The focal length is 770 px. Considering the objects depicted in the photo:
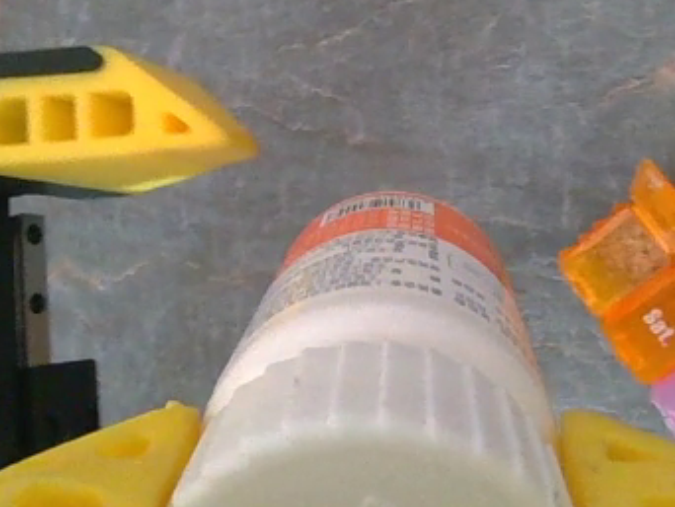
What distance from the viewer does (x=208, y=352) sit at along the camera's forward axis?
1.596 ft

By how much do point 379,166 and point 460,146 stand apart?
0.05m

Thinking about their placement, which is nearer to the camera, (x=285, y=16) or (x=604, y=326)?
(x=604, y=326)

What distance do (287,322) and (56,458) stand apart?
0.088 ft

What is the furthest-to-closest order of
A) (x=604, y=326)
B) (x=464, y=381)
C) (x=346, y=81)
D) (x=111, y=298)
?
1. (x=111, y=298)
2. (x=346, y=81)
3. (x=604, y=326)
4. (x=464, y=381)

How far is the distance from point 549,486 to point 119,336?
20.22 inches

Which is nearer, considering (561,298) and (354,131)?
(561,298)

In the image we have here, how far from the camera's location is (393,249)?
10.1cm

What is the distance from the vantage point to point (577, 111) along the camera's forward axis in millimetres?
302

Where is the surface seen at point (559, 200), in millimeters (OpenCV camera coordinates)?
(92, -22, 314)

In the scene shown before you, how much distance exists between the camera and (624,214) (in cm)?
27.6

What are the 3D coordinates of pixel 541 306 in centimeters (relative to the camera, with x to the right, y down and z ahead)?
(8.7, 2.2, 32.6)

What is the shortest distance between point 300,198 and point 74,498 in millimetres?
345

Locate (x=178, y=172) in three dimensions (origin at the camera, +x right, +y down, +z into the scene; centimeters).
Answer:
(-3.8, -2.0, 18.6)

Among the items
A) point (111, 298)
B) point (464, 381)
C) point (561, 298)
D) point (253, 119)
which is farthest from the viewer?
point (111, 298)

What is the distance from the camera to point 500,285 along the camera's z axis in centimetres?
10.5

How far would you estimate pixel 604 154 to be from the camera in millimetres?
297

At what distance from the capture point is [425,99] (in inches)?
13.86

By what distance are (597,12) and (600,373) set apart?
5.71 inches

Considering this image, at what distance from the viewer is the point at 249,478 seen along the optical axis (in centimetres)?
6.8

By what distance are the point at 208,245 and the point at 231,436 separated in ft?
1.34

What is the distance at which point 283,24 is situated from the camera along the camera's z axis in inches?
16.02
